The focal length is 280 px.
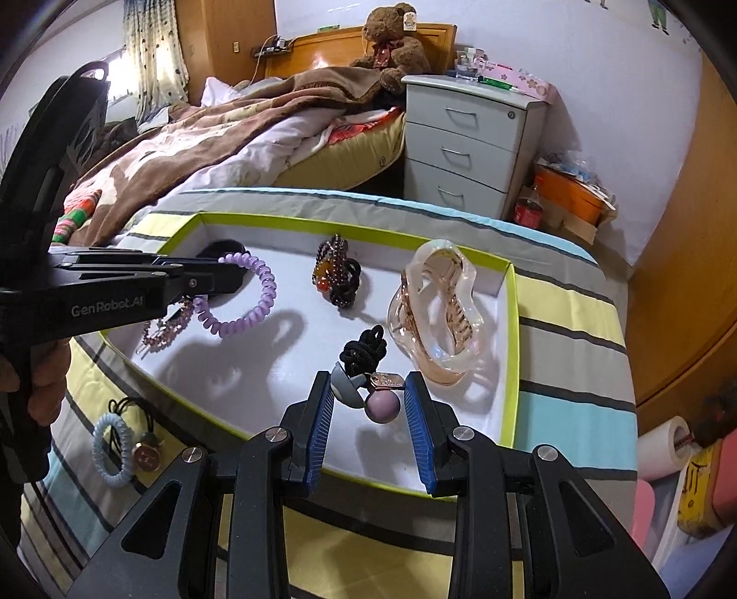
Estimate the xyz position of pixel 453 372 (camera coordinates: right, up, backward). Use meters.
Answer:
(0.042, -0.030, -0.129)

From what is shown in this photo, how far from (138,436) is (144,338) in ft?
0.248

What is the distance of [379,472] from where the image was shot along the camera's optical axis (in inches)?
5.02

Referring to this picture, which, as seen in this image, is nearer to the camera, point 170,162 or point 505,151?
point 170,162

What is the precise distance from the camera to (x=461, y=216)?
0.260 meters

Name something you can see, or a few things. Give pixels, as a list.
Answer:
- black cord hair tie [363,352]

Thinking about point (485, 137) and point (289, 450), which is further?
point (485, 137)

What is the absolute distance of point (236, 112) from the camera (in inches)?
33.94

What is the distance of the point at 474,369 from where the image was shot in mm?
162

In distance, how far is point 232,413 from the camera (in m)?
0.146

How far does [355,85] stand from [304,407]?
1.112 metres

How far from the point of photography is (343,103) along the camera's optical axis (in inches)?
29.51

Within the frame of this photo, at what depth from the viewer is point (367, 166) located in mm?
831

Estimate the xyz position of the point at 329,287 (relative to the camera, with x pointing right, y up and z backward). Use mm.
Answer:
(-25, 15, -189)

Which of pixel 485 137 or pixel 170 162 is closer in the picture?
pixel 170 162

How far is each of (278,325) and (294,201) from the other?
16.4cm

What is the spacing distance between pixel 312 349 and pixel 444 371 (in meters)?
0.082

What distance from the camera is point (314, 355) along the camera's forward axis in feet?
0.559
